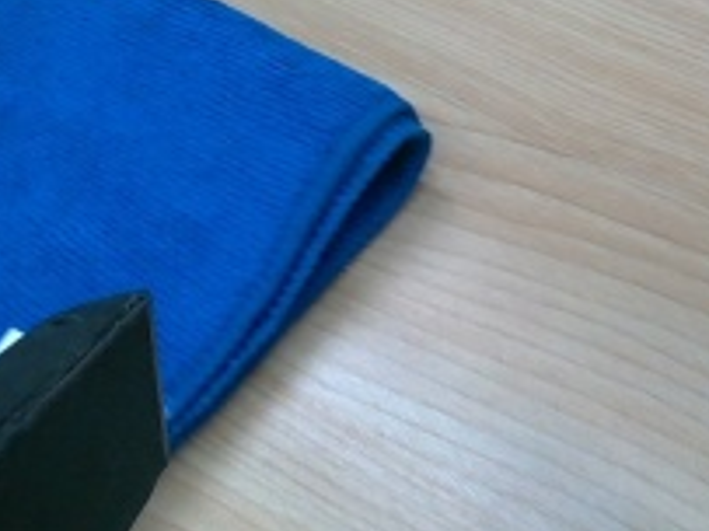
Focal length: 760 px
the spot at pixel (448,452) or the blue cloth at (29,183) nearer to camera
The spot at pixel (448,452).
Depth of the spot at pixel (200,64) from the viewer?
Approximately 19.2 centimetres.
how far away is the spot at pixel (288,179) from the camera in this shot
Approximately 16.8 centimetres.
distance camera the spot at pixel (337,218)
Approximately 16.4 centimetres.
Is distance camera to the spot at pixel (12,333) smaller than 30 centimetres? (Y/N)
Y.
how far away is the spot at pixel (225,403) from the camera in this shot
Approximately 16.7 centimetres.
